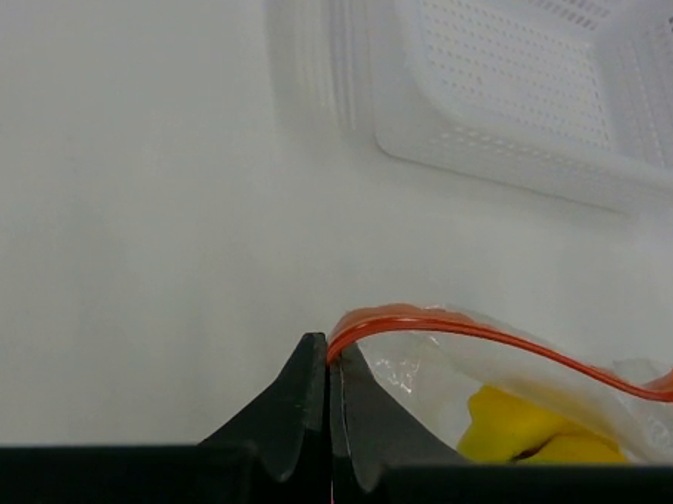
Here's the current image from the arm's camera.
Depth of the point at <582, 59> from the viewer? Report lengths in centimetres. 58.3
Between the point at <28, 204> and the point at <435, 141>, which is at greater depth? point at <435, 141>
Guess how far the point at <410, 135> is from the lens. Report lengths in centimetres. 38.2
How far away from the viewer does the point at <59, 421> sit? Report lengths in centimetres. 26.7
does the camera sit more than 110 centimeters from the point at <645, 87>
True or false? false
